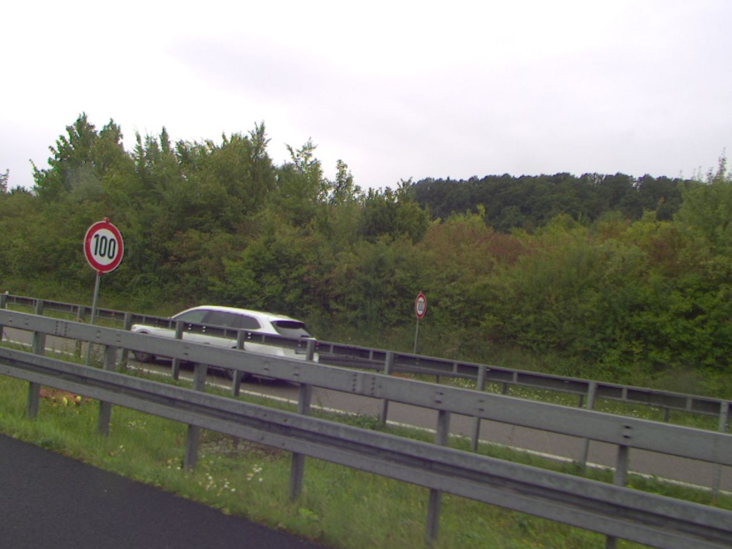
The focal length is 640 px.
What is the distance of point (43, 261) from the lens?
34.9 m

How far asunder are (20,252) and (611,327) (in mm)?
31839

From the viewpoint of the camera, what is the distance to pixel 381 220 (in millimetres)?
28490

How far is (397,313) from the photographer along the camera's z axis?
81.1 ft

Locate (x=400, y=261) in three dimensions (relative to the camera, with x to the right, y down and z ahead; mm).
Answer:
(1375, -497, 26192)

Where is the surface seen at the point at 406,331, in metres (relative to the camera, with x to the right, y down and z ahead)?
(1.52, 2.07, 23.88)

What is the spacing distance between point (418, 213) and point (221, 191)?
9.76 m

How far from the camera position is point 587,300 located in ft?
69.2

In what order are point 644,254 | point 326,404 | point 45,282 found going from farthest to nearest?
point 45,282 → point 644,254 → point 326,404

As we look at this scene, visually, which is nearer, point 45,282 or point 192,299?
point 192,299

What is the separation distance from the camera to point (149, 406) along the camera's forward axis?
5.98 meters

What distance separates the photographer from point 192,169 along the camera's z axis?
3151cm

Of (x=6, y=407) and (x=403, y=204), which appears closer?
(x=6, y=407)

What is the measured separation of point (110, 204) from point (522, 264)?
20.7 metres

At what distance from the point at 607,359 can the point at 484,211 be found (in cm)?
1769

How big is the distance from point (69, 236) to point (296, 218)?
12.5 m

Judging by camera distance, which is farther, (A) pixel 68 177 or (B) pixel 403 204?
(A) pixel 68 177

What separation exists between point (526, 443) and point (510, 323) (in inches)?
588

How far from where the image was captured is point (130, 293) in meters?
31.7

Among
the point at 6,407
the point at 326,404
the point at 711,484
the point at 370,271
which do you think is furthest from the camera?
the point at 370,271

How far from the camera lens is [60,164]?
42.5 m

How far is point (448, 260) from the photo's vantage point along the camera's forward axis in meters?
25.3

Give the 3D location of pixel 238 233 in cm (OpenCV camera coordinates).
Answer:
(-642, -194, 3172)
